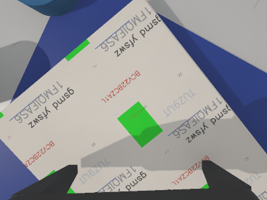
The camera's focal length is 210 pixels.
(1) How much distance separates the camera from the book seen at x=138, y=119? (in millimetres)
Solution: Around 159 millimetres.
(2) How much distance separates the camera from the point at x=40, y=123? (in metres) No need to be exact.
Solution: Around 0.17 metres.
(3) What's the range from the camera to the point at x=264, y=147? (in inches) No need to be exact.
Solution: Around 7 inches.
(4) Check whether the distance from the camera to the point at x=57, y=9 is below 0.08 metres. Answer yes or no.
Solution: No.
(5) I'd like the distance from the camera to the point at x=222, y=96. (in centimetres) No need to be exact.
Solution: Around 17 centimetres.
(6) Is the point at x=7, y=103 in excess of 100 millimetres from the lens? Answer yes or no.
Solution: Yes.
